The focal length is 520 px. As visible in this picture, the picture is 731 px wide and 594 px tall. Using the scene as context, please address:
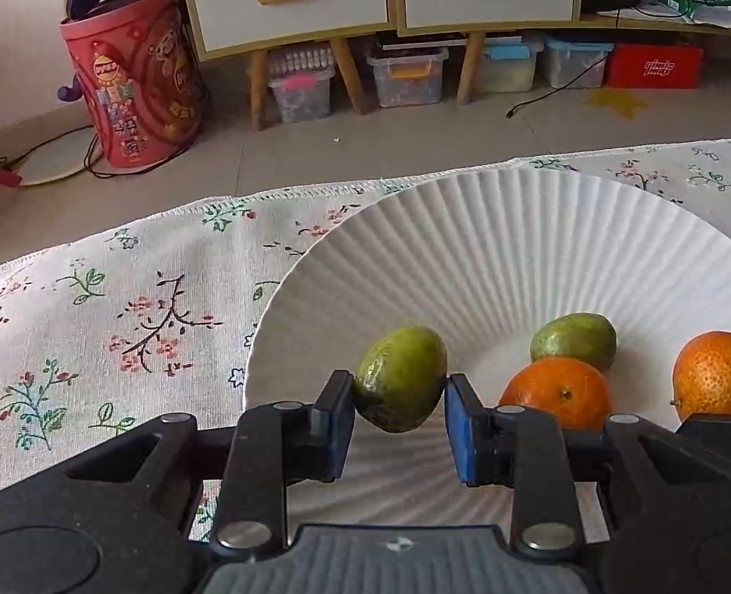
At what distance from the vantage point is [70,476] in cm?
7.3

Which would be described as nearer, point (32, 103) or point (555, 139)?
point (555, 139)

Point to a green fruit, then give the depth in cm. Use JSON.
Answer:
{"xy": [573, 338], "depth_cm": 17.7}

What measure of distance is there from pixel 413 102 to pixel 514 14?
0.293 meters

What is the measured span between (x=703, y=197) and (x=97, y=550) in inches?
13.93

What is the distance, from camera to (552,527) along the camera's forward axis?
62 mm

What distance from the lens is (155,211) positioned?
901mm

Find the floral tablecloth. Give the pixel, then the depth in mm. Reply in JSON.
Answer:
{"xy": [89, 304], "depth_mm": 233}

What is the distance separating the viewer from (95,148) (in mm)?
1075

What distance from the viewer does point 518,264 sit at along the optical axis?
0.718ft

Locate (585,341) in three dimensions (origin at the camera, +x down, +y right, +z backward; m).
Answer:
(0.017, 0.079, -0.175)

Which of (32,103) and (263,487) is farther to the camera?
(32,103)

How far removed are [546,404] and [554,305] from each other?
0.073 meters

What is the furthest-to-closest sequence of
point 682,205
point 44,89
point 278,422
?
1. point 44,89
2. point 682,205
3. point 278,422

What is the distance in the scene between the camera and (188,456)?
90mm

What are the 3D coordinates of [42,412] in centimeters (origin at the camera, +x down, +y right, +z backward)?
(5.3, -14.5, -19.5)

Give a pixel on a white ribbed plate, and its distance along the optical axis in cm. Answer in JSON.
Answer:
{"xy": [524, 243], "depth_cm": 22.1}

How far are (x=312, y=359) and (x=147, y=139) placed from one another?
97.6cm

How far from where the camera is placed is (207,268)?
0.820 ft

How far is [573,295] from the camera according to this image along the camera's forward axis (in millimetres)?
211

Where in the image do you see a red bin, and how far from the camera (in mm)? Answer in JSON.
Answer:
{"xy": [136, 75], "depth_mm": 885}
